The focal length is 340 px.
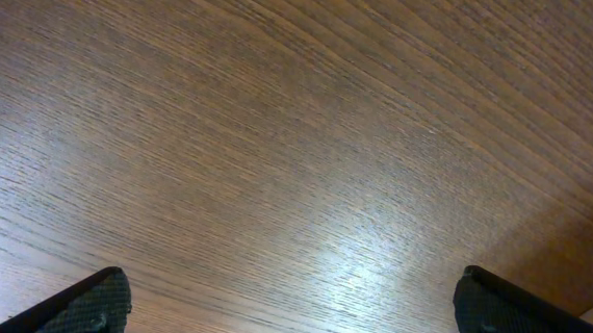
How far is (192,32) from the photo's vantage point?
139mm

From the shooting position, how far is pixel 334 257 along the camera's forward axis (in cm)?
19.9

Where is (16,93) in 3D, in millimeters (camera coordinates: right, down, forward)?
(-123, -32, 147)

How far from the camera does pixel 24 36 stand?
13.6 cm

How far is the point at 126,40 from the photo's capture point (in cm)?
13.9

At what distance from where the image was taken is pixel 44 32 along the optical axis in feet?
0.447

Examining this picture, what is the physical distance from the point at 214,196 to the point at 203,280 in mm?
61

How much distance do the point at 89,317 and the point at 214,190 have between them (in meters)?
0.099

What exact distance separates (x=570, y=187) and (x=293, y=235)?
156mm

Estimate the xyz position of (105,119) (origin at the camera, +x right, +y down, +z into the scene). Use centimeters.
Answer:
(-8.7, -2.2, 15.4)

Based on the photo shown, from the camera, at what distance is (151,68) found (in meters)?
0.144

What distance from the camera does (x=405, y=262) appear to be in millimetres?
204

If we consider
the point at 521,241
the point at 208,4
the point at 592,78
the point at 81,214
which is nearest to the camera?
the point at 208,4

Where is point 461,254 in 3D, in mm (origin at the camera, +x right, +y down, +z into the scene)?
(100, 53, 203)

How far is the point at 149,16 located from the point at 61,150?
7.9cm

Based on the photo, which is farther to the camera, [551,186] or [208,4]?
[551,186]

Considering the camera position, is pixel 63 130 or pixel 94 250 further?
pixel 94 250

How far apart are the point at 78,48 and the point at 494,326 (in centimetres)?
17.3

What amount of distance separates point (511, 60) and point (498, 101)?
0.062ft

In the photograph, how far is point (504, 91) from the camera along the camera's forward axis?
15.6 centimetres

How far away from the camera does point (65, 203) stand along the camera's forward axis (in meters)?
0.174

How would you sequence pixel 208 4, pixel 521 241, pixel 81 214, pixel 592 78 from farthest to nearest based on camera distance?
pixel 521 241 > pixel 81 214 > pixel 592 78 > pixel 208 4

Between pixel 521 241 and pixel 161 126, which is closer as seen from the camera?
pixel 161 126
